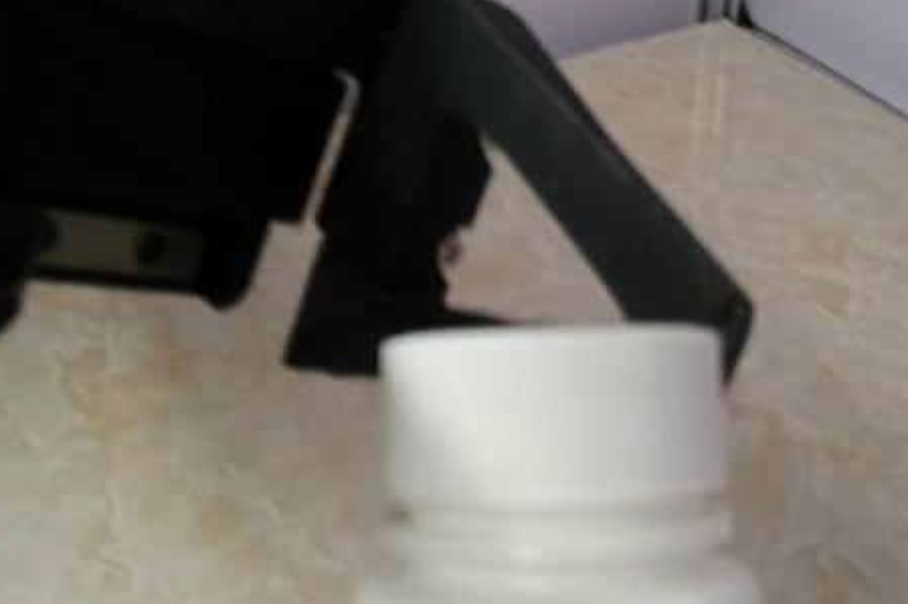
- the white cap end-to-end length (inches): 1.0
- the small white bottle depth (inches): 2.7
- spatial distance the white cap near <514, 419> to the small white bottle near <555, 542> (inches): 0.4
- the white cap est. width (inches): 0.5
